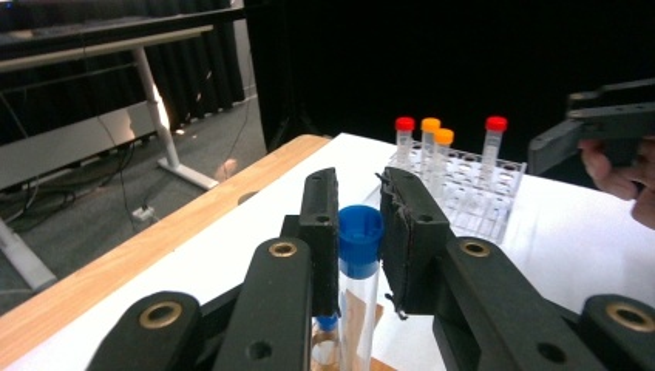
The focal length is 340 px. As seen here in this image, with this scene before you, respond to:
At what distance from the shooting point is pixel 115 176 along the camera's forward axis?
180.3cm

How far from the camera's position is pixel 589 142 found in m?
0.238

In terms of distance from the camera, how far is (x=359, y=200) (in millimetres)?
488

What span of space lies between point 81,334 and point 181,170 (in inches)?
61.27

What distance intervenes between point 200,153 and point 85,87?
64.7cm

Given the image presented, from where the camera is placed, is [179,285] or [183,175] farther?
[183,175]

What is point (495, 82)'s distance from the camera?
2.982ft

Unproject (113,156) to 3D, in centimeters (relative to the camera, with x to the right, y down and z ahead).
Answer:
(-126.8, -17.1, 198.4)

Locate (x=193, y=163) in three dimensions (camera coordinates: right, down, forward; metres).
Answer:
(-0.757, -0.129, 1.915)

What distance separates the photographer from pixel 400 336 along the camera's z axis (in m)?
0.306

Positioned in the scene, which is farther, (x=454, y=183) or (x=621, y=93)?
(x=454, y=183)

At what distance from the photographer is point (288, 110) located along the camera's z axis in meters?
1.587

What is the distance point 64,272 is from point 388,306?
4.536 ft

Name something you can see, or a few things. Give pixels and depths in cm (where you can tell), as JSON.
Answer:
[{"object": "clear plastic rack", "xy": [482, 198]}, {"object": "blue cap", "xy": [360, 232], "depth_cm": 9.3}]

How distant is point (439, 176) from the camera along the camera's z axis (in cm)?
41.1

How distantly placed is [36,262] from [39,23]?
1.035 metres

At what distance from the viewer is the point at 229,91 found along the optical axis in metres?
2.527

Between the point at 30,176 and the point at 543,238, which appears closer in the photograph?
the point at 543,238
